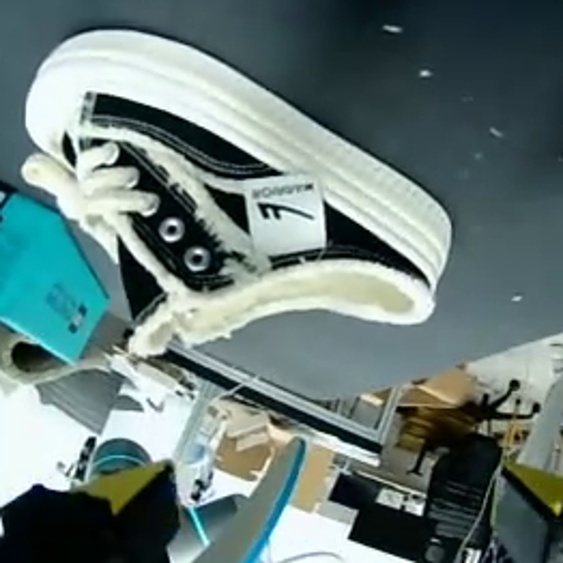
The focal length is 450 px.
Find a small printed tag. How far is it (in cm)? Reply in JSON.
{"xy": [289, 200], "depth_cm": 19.6}
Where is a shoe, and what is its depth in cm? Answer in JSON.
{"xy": [237, 211], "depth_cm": 19.6}
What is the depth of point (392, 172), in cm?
21.8
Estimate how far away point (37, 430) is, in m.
2.81
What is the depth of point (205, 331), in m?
0.25
